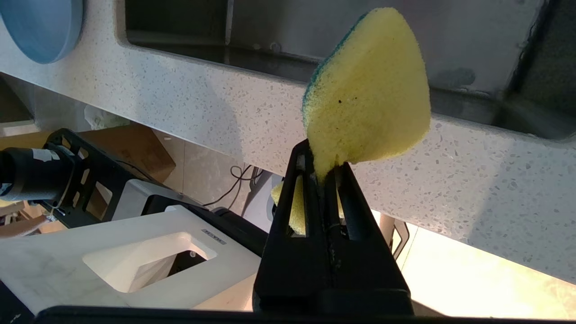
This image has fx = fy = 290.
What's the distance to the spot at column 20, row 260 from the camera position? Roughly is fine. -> 22 cm
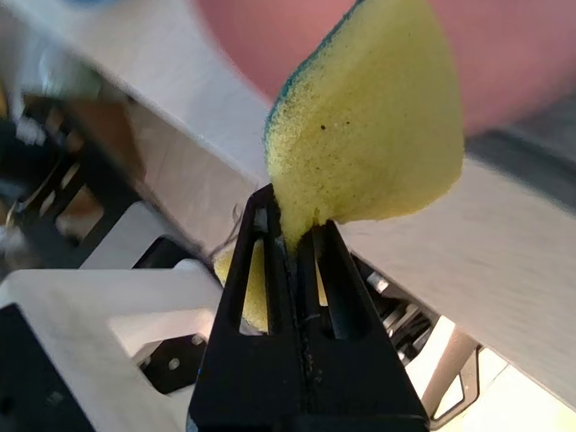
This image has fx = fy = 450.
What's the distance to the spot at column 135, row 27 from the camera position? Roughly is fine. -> 43 cm
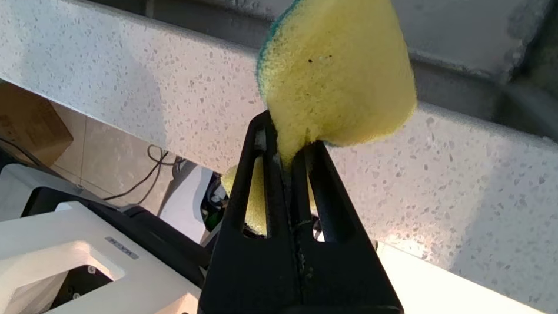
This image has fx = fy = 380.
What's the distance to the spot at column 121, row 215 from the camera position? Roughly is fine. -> 45 cm
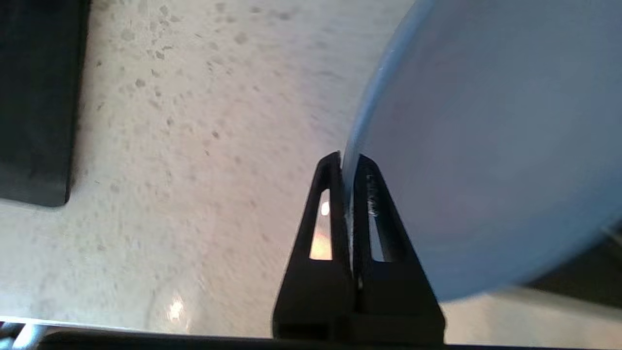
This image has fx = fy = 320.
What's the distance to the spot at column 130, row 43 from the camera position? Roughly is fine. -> 12 cm
